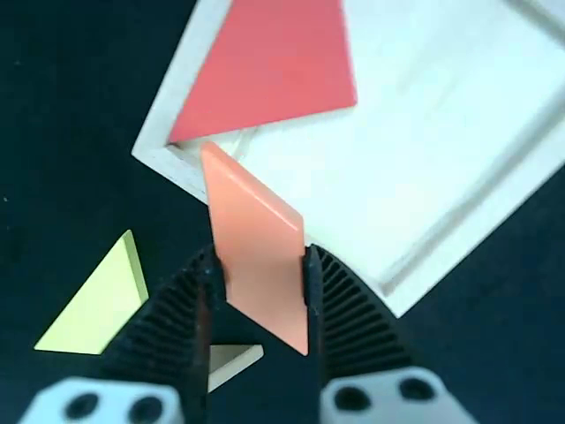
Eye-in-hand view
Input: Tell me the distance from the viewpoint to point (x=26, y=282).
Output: around 196 mm
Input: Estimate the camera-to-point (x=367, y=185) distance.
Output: around 160 mm
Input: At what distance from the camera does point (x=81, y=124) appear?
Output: around 159 mm
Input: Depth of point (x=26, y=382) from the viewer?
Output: around 228 mm
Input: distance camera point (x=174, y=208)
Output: around 171 mm
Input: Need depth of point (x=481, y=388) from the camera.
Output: around 207 mm
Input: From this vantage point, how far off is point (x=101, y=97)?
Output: around 153 mm
